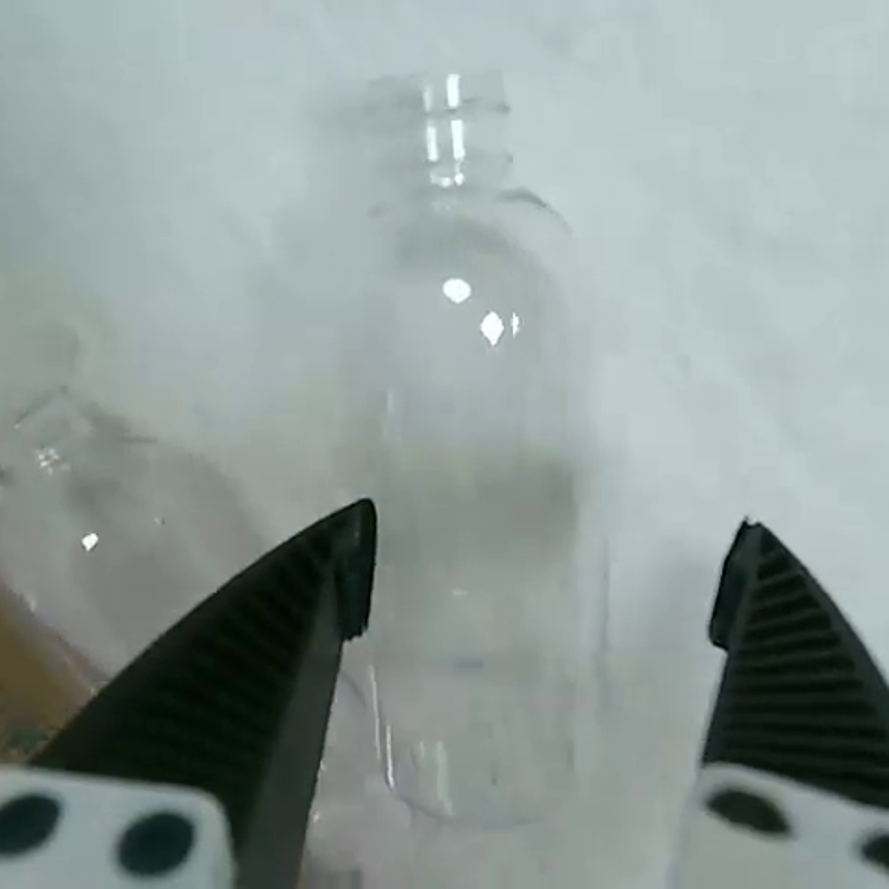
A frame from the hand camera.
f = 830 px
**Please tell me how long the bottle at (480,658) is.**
15.7 cm.

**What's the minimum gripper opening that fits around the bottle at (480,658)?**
4.5 cm.

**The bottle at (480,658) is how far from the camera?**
17.6 cm.

